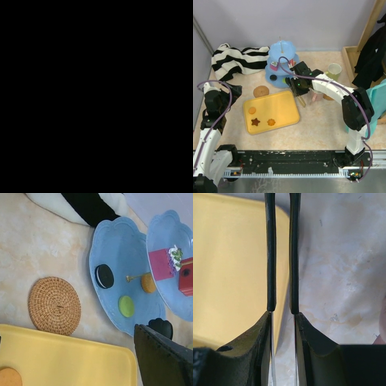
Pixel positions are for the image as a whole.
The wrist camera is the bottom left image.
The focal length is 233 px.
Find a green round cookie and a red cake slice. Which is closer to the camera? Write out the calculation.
Green round cookie: at (126, 306), depth ≈ 46.9 cm
Red cake slice: at (190, 276), depth ≈ 42.0 cm
Comparison: 42.0 < 46.9
Closer to the camera: red cake slice
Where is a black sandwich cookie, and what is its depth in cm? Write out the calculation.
Location: (104, 276)
Edge pixels: (102, 264), (106, 288)
Apparent size = √((106 - 102)² + (288 - 264)²) = 24 px
Real size ≈ 4.6 cm
Depth = focal length · real size / apparent size = 233 · 4.6 / 24 = 44.7 cm
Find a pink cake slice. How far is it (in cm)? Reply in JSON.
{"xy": [160, 264], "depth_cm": 35.2}
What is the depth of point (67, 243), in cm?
40.9
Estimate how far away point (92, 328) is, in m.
0.411
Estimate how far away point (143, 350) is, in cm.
13.0
